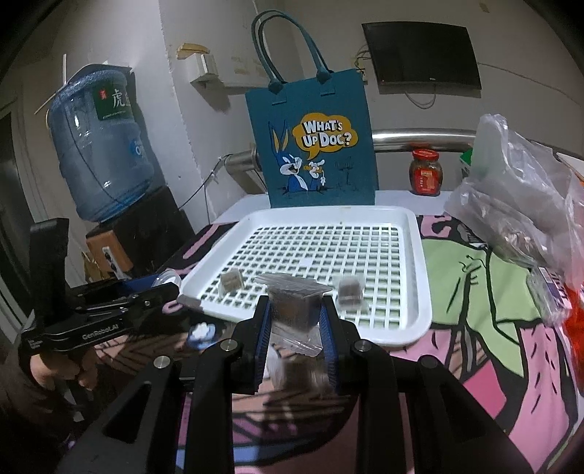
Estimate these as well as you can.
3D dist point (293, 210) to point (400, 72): 136.5 centimeters
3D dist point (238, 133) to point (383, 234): 59.8 centimeters
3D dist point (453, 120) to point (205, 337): 173.2 centimeters
